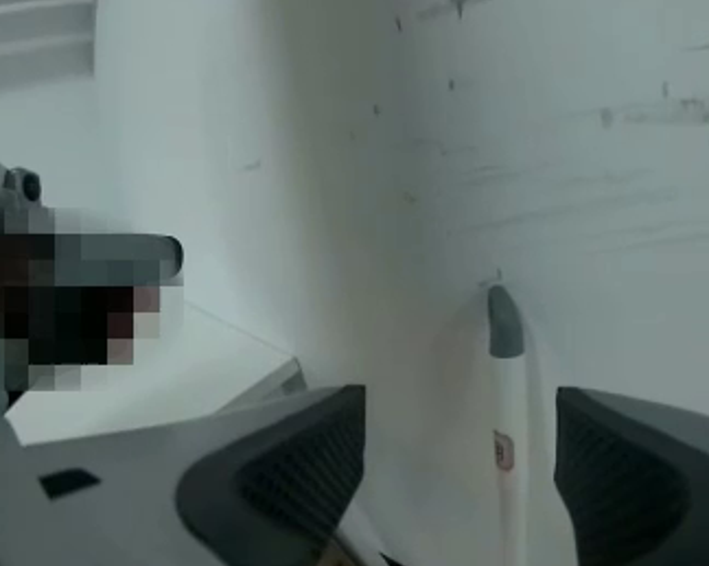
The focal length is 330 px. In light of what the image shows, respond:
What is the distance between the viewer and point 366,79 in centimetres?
20.5

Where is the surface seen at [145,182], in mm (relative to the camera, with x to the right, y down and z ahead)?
(-495, -210, 726)

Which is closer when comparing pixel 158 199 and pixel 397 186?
pixel 397 186

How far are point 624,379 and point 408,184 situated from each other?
193mm

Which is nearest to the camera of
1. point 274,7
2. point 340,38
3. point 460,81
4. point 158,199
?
point 460,81

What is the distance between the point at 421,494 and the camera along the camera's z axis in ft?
1.368

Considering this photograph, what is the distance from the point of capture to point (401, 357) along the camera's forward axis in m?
0.304

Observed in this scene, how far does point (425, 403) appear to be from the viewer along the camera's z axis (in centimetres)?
31.0

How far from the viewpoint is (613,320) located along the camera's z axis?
0.153m

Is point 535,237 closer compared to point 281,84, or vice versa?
point 535,237

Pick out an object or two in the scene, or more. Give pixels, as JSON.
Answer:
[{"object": "handle", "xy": [508, 501]}]

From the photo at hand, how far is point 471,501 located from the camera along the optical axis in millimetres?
345

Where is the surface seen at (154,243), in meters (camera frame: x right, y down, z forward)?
(-0.118, -0.019, 0.190)

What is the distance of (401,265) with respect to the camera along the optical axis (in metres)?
0.254

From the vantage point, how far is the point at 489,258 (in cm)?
19.6

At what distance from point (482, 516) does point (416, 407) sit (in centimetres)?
18.1

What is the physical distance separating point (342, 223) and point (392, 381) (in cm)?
16.3

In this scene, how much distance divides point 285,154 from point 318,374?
0.904 ft
